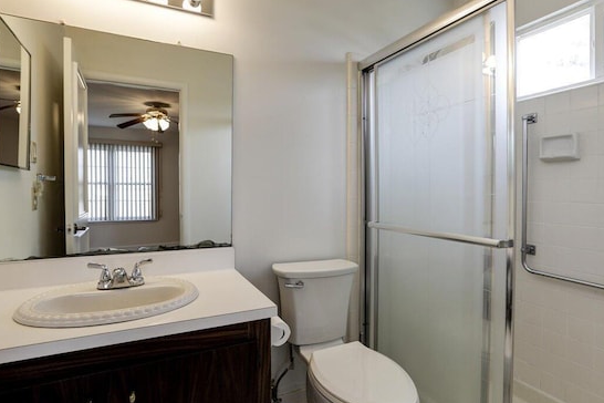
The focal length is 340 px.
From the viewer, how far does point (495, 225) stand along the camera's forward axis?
128cm

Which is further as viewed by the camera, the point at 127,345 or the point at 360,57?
the point at 360,57

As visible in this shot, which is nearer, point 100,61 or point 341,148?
point 100,61

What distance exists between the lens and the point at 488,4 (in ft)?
4.19

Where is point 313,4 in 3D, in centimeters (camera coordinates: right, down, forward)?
(7, -110, 192)

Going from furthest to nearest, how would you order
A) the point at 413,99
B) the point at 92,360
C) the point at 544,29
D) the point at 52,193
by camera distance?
the point at 544,29 → the point at 413,99 → the point at 52,193 → the point at 92,360

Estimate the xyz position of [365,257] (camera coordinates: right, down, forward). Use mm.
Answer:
(384, 335, 2070)

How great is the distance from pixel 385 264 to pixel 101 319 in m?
1.40

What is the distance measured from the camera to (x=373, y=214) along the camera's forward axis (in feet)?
6.57

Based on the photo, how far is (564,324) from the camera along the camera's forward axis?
1.88 metres

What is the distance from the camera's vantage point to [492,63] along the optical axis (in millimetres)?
1274

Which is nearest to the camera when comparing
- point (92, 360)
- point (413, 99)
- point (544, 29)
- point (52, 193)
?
point (92, 360)

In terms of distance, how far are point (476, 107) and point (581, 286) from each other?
4.00ft

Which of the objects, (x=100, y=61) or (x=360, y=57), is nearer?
(x=100, y=61)

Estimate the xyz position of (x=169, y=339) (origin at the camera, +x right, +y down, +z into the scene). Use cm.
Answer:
(-40, 41, 104)

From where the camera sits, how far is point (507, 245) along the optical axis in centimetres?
124

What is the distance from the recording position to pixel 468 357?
144 cm

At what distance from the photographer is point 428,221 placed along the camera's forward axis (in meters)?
1.62

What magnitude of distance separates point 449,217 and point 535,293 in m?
1.02

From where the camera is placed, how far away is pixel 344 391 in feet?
4.25

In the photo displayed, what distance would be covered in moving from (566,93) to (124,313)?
234 cm

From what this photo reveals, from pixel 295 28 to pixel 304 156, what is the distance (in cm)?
70

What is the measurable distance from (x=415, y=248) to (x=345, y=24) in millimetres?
1349
